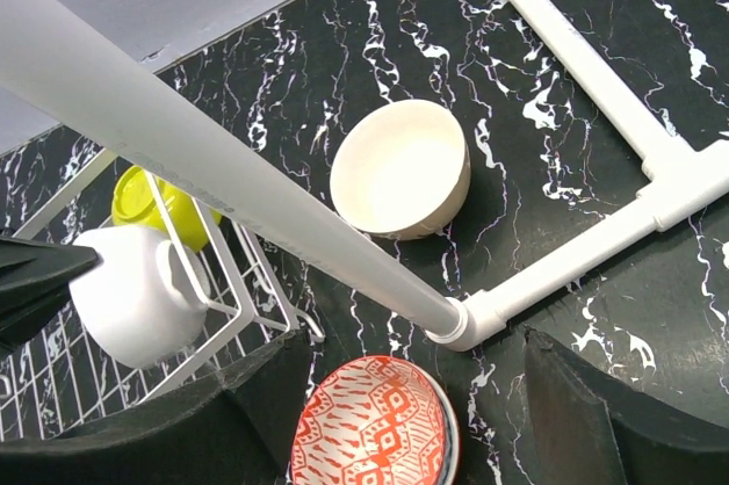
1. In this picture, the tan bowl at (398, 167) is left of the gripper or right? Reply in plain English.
Relative to my fingers, the tan bowl at (398, 167) is on my left.
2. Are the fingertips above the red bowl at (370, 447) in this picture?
Yes.
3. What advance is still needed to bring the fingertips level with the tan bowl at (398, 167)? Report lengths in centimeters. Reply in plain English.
In the pointing direction, the distance still to close between the jaws and the tan bowl at (398, 167) is 26.5 cm.
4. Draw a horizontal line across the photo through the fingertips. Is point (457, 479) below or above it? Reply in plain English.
Point (457, 479) appears below the fingertips in the photo.
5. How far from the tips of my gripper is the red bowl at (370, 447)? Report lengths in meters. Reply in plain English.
The red bowl at (370, 447) lies roughly 0.248 m from the fingertips.
